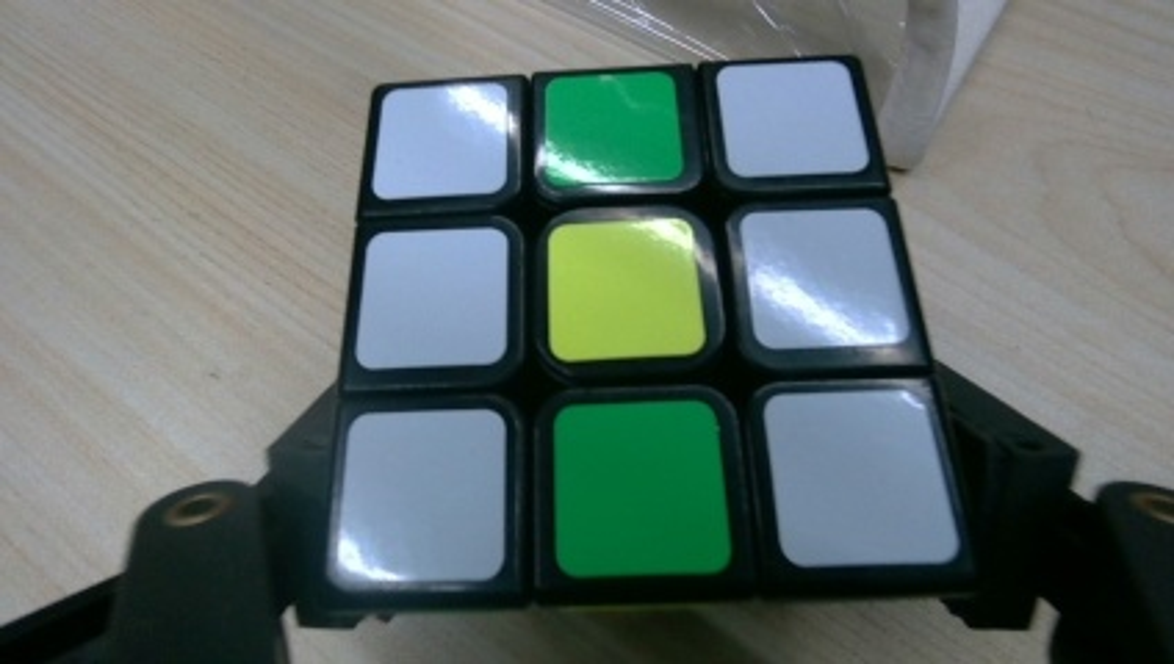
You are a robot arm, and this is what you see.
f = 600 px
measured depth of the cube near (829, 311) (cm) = 5.3
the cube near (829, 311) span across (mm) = 15
